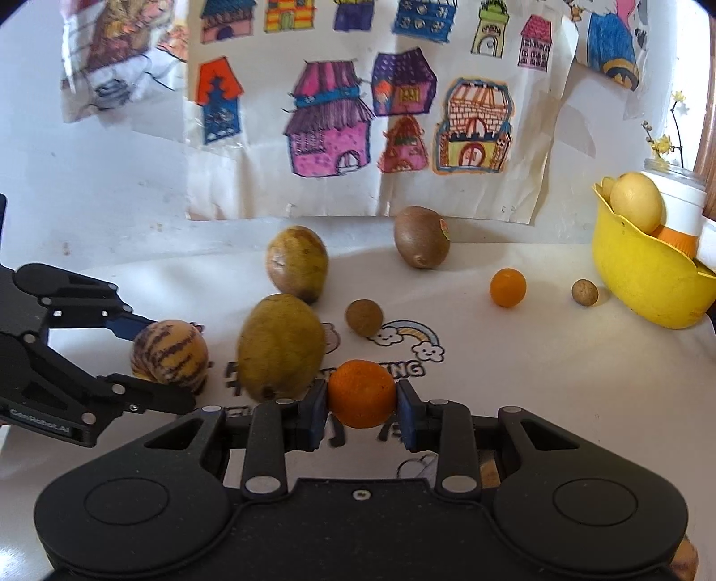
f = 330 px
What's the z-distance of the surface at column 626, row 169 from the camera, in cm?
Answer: Approximately 30.9 cm.
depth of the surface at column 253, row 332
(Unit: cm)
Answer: Approximately 18.3 cm.
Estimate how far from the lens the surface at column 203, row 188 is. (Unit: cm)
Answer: Approximately 27.4 cm.
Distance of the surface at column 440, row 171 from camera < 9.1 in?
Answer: No.
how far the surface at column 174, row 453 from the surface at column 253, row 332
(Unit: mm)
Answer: Approximately 125 mm.
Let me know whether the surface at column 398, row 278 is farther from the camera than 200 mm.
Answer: Yes.
